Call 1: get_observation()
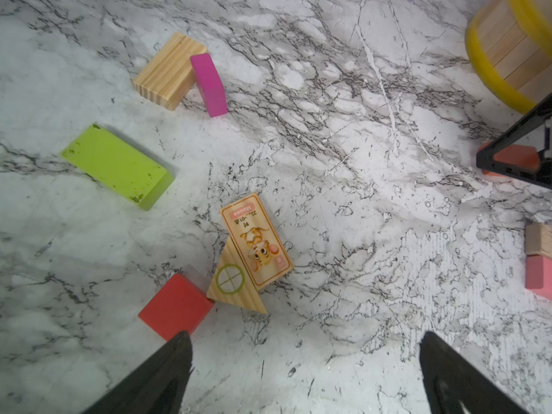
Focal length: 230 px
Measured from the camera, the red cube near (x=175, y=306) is 14.9 centimetres away.
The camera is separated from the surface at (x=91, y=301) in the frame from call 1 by 16.1 centimetres.
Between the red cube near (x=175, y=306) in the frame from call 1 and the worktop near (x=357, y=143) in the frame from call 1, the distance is 19.1 centimetres.
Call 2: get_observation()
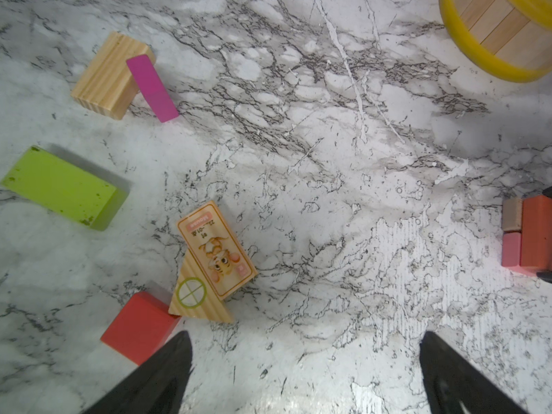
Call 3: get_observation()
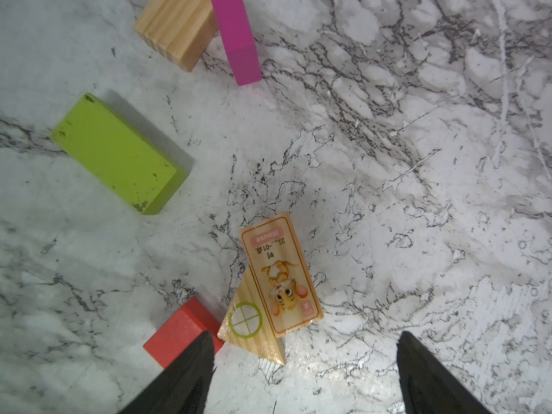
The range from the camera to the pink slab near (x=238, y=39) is 11.7 centimetres.
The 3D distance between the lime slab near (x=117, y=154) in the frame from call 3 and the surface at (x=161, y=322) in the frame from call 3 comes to 9.2 centimetres.
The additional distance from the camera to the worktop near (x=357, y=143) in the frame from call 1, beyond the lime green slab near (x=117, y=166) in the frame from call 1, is 4.1 centimetres.
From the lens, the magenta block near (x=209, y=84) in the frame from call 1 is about 18.1 centimetres away.
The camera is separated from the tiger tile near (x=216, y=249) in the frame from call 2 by 16.6 centimetres.
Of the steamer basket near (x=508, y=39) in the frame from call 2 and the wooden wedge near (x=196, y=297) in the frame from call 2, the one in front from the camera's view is the wooden wedge.
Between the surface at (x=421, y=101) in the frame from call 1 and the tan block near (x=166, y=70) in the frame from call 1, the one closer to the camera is the tan block near (x=166, y=70) in the frame from call 1.
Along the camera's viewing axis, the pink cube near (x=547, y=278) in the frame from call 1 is 17.4 centimetres out.
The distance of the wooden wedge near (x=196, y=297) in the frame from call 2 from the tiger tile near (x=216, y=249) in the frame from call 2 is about 3.1 centimetres.
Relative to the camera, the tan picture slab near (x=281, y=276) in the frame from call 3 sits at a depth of 12.8 centimetres.
